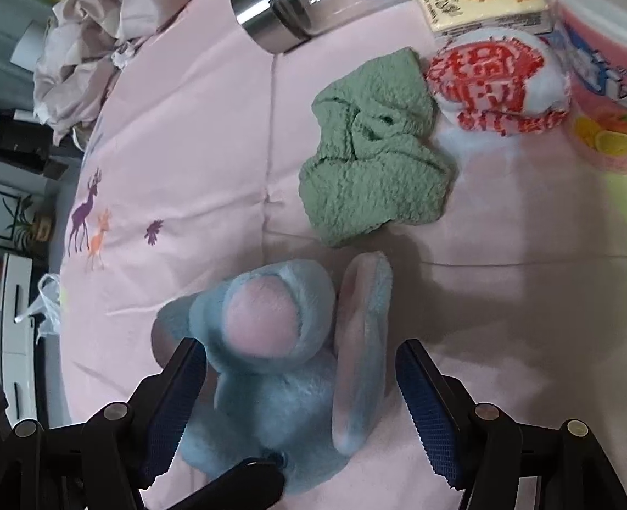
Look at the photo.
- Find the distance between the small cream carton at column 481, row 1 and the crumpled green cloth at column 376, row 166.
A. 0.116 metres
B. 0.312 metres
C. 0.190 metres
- A.
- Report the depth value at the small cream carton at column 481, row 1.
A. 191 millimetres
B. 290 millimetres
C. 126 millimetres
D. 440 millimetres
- C.
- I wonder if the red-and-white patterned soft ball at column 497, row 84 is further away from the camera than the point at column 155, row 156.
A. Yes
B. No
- B.
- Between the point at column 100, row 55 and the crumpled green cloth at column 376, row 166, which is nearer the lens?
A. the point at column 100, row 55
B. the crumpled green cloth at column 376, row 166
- B.
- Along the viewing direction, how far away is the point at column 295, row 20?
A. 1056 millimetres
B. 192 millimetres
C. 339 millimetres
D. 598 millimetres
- B.
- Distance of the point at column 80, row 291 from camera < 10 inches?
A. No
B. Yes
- A.
